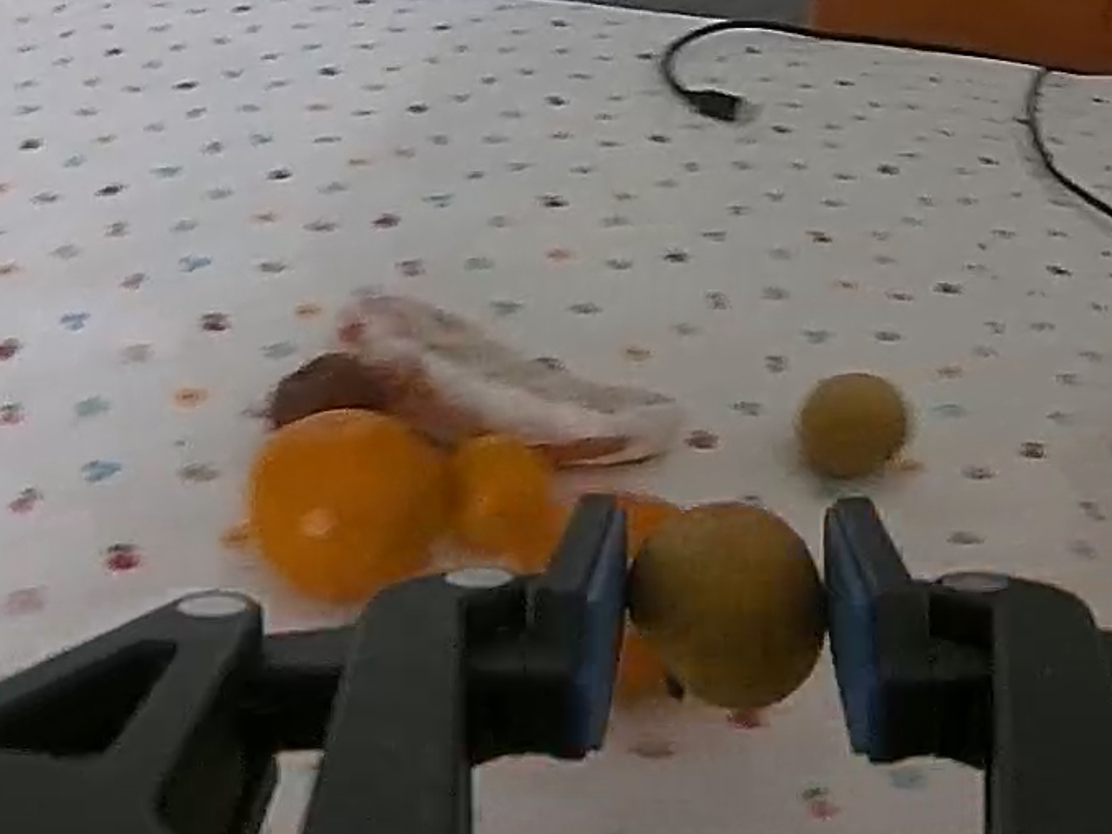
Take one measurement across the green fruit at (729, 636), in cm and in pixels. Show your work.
True span ≈ 2.4 cm
Edge pixels: (724, 503), (732, 710)
Span in pixels = sqrt((732 - 724)^2 + (710 - 503)^2) = 207 px
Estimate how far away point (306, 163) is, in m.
0.382
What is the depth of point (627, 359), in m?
0.325
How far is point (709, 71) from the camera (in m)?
0.526
